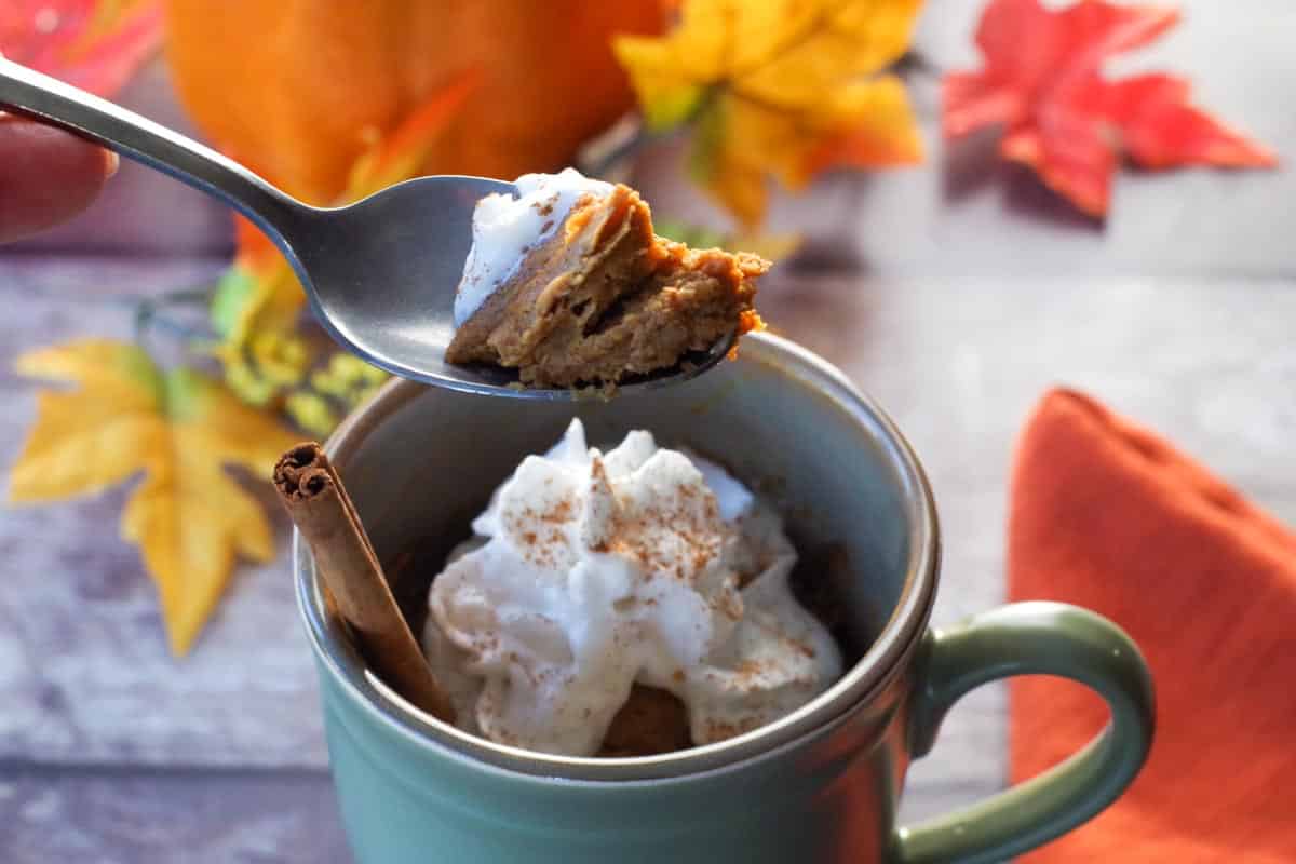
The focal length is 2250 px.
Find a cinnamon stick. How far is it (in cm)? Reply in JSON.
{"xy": [355, 574], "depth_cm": 31.2}
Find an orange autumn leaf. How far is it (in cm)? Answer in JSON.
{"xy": [167, 461], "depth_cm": 46.5}
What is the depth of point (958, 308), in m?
0.52
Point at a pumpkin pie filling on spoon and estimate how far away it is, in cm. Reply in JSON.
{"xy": [591, 287], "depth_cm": 31.9}
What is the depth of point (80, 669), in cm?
43.2
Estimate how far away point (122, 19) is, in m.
0.58
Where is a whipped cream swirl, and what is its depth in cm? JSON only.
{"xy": [622, 603], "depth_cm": 34.8}
